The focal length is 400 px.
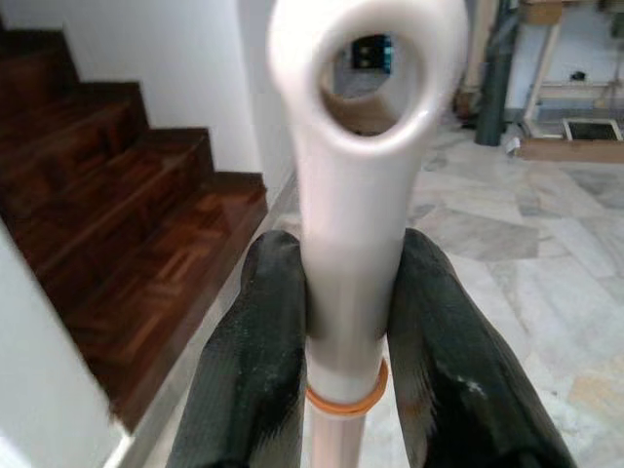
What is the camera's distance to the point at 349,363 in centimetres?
9.5

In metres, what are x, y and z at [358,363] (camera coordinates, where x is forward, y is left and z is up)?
(0.096, -0.010, -0.032)

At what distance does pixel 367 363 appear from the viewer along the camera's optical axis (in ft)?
0.32

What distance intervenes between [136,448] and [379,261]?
891 millimetres

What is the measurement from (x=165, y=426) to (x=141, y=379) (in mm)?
147

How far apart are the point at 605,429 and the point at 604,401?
6.4 cm

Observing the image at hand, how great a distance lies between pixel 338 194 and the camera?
0.07 metres

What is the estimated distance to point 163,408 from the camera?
0.84 metres

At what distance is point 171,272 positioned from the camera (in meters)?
1.02

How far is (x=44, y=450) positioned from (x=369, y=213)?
2.409ft

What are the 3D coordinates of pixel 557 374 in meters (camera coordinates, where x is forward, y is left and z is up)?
(0.917, -0.555, -0.332)

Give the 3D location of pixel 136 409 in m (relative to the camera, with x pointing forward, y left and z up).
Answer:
(0.770, 0.350, -0.348)

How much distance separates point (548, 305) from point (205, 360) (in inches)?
48.28

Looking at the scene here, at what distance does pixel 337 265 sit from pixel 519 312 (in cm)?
115.6

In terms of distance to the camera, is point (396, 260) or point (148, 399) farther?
point (148, 399)

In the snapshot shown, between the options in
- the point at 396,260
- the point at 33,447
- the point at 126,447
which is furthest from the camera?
the point at 126,447

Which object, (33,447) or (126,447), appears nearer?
(33,447)

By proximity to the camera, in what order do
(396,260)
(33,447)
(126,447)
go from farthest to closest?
(126,447), (33,447), (396,260)

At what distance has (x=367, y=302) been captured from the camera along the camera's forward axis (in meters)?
0.08

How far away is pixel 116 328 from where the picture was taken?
0.86 metres

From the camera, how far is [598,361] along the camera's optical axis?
0.94 meters

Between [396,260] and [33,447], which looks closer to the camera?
[396,260]

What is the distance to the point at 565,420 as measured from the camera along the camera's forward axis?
0.84 metres
